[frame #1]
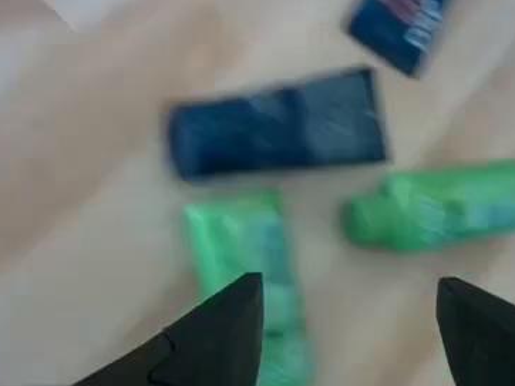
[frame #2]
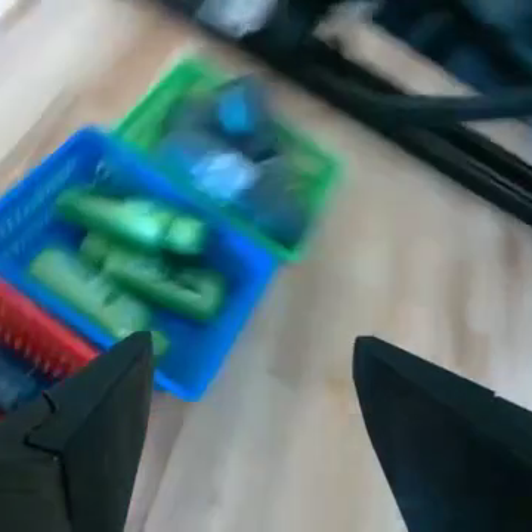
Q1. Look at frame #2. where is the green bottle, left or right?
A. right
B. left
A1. B

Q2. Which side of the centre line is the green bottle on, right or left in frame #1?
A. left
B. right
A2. B

